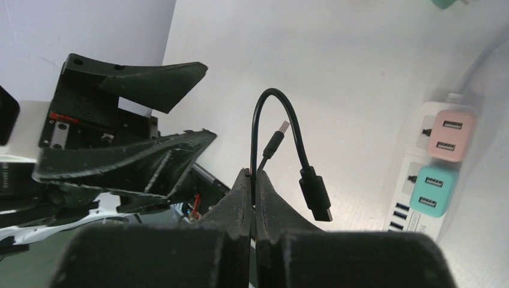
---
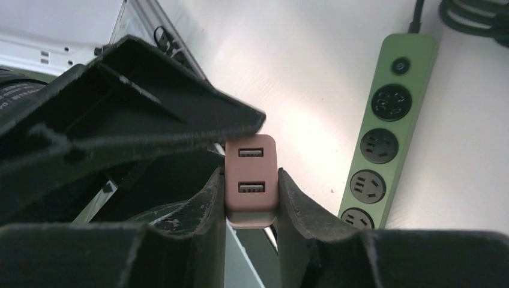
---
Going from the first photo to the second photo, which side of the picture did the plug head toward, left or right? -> left
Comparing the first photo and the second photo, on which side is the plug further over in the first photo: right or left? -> right
